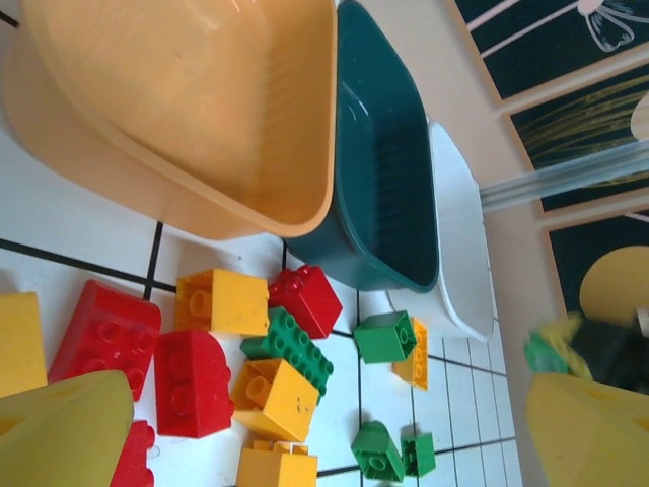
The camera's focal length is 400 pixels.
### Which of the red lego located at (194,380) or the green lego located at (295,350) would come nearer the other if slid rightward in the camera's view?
the red lego

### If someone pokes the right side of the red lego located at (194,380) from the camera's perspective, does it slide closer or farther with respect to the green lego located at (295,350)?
farther

